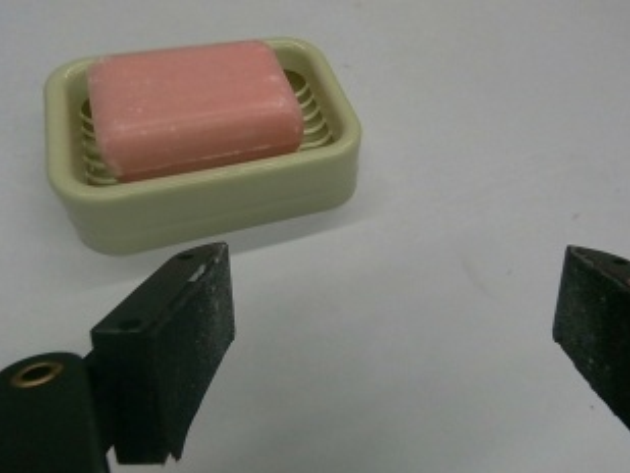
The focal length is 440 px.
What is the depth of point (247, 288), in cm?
17.7
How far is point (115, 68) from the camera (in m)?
0.170
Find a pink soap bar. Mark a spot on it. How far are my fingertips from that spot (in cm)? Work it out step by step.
Where the fingertips would meet: at (390, 270), depth ≈ 11.2 cm
Pink soap bar: at (196, 107), depth ≈ 16.7 cm
Ahead = object depth − fingertip depth = 16.7 − 11.2 = 5.5 cm
Right of the fingertips ≈ -6.8 cm
Down from the fingertips ≈ -5.9 cm
Distance = √(ahead² + right² + down²) = √(5.5² + (-6.8)² + (-5.9)²) = 10.5 cm
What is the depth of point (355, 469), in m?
0.146
